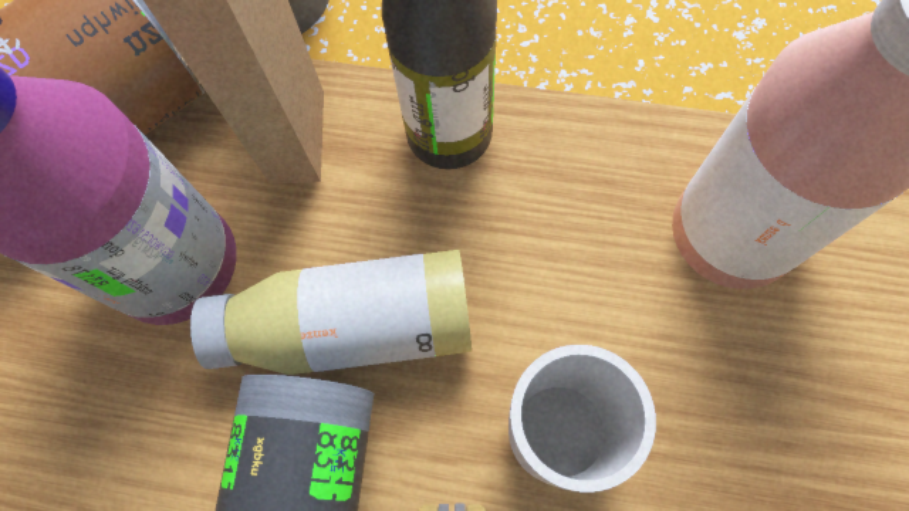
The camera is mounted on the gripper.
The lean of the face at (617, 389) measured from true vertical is 1°.
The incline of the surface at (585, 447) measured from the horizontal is 0°.
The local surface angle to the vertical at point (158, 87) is 10°.
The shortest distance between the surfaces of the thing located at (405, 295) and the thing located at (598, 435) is 2.5 cm.
